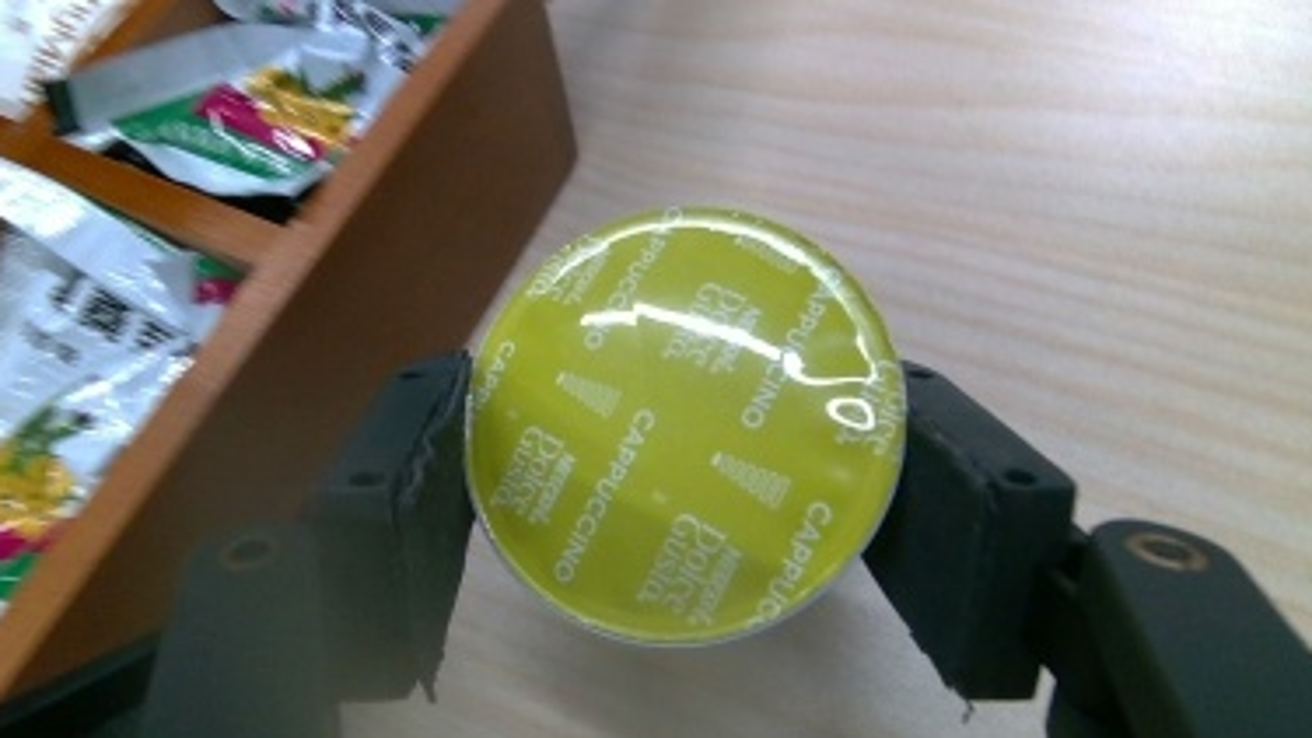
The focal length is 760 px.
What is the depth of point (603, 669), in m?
0.13
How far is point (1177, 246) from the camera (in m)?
0.14
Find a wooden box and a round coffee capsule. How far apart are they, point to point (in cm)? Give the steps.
Wooden box: pixel (376, 274), depth ≈ 12.2 cm
Round coffee capsule: pixel (683, 407), depth ≈ 7.9 cm
Difference across the image ≈ 4.8 cm
Depth difference = 12.2 − 7.9 = 4.3 cm
Straight-line distance = √(difference across the image² + depth difference²) = √(4.8² + 4.3²) = 6.4 cm
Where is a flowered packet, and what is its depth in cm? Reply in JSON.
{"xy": [103, 302], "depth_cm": 12.0}
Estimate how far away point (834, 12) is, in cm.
18.5
